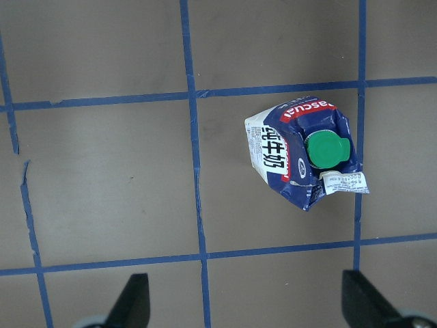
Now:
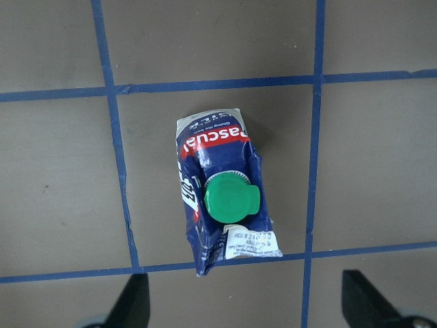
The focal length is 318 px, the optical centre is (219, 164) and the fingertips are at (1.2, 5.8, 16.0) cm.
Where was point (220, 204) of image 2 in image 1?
[320, 153]
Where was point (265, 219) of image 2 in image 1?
[355, 163]
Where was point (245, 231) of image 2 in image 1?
[338, 175]
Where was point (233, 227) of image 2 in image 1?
[327, 173]
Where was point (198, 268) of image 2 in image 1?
[302, 204]
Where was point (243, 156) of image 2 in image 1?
[332, 119]
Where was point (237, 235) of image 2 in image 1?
[331, 179]
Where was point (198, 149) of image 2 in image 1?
[297, 116]
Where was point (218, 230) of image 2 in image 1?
[316, 177]
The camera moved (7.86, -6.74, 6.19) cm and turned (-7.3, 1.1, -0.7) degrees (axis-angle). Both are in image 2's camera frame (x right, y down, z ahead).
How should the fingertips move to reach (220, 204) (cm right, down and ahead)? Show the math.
Match in image 1: (320, 153)
Lens distortion: small
With the camera's turn undone = (320, 153) rotated by (7.3, -1.1, 0.7) degrees = (315, 113)
Parallax in x = 315 - 220 = 95 px
Pixels from centre = 315 - 219 = 96 px
Depth = (focal length × move right - pixels from centre × move ahead) / parallax = (318 × 7.86 - 96 × 6.19) / 95 = (2499.48 - 594.24) / 95 = 1905.24 / 95 = 20.1 cm
Right of the camera = (x - centre x) × depth / focal length = (220 - 219) × 20.1 / 318 = 0.1 cm
Down from the camera = (y - centre y) × depth / focal length = (204 - 164) × 20.1 / 318 = 2.5 cm
From the fingertips = (right, down, depth) - fingertips = (0.1, 2.5, 20.1) - (1.2, 5.8, 16.0) = (-1.1, -3.3, 4.1) cm
Is that point where the fingertips would close? no
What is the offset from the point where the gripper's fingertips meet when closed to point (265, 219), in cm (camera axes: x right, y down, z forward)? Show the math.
Match in image 1: (355, 163)
Lens distortion: small
With the camera's turn undone = (355, 163) rotated by (7.3, -1.1, 0.7) degrees = (349, 124)
Parallax in y = 124 - 219 = -95 px
Pixels from centre = 124 - 164 = -40 px
Depth = (focal length × move down - pixels from centre × move ahead) / parallax = (318 × (-6.74) - (-40) × 6.19) / (-95) = (-2143.32 - (-247.6)) / (-95) = -1895.72 / (-95) = 20.0 cm
Right of the camera = (x - centre x) × depth / focal length = (265 - 219) × 20.0 / 318 = 2.9 cm
Down from the camera = (y - centre y) × depth / focal length = (219 - 164) × 20.0 / 318 = 3.5 cm
From the fingertips = (right, down, depth) - fingertips = (2.9, 3.5, 20.0) - (1.2, 5.8, 16.0) = (1.7, -2.3, 4.0) cm
Is that point where the fingertips would close? no
